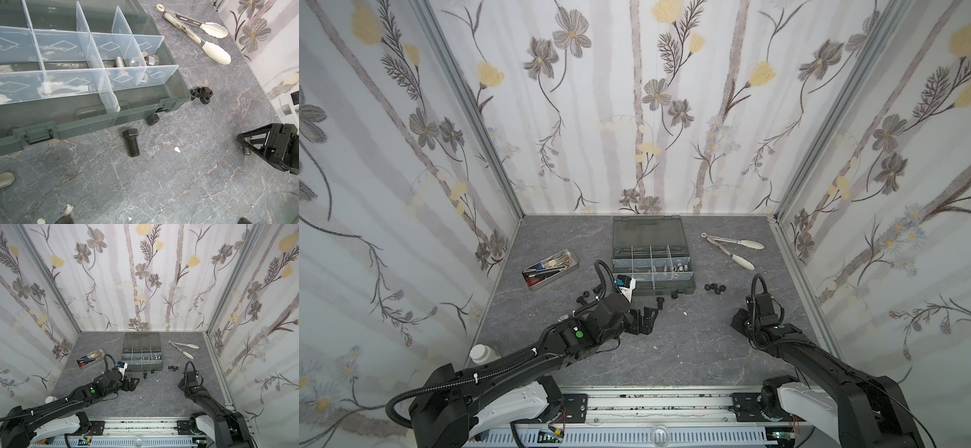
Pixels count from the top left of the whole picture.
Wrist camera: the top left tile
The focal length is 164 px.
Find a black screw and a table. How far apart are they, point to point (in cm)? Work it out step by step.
Black screw: pixel (130, 142), depth ≈ 25.5 cm
Table: pixel (167, 202), depth ≈ 26.0 cm
Difference in the image plane ≈ 10.6 cm
Depth difference = 26.0 − 25.5 = 0.5 cm
Distance = √(difference in the image plane² + depth difference²) = √(10.6² + 0.5²) = 10.6 cm
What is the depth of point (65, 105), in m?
0.24
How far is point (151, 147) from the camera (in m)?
0.28
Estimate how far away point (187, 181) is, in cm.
28.9
